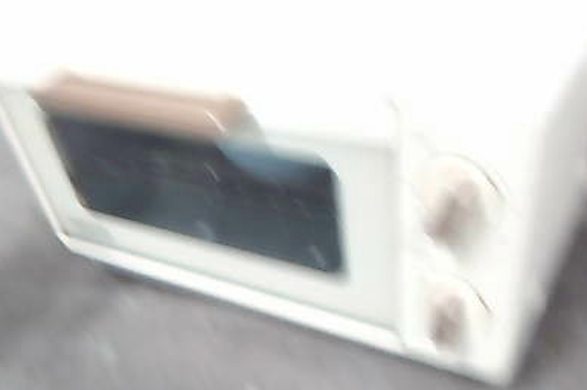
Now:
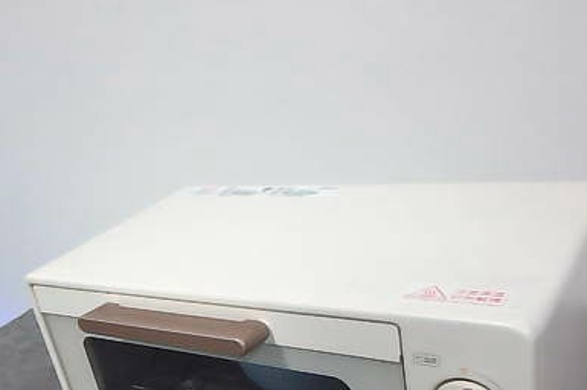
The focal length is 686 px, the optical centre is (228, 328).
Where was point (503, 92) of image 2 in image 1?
out of view
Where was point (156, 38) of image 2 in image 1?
out of view
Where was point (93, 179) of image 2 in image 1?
out of view
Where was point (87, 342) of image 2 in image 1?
[46, 116]
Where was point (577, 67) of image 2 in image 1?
out of view
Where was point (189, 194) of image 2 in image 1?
out of view
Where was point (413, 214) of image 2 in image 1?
out of view
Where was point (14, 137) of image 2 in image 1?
out of view
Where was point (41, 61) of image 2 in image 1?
out of view
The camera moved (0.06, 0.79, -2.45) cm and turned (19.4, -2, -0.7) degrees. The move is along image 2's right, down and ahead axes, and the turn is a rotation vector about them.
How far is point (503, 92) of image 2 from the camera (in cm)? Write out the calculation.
Same point in image 1: out of view, so can't triangulate
Estimated depth ≈ 65.0 cm
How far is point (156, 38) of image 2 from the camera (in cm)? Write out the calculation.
Same point in image 1: out of view, so can't triangulate
Estimated depth ≈ 79.1 cm
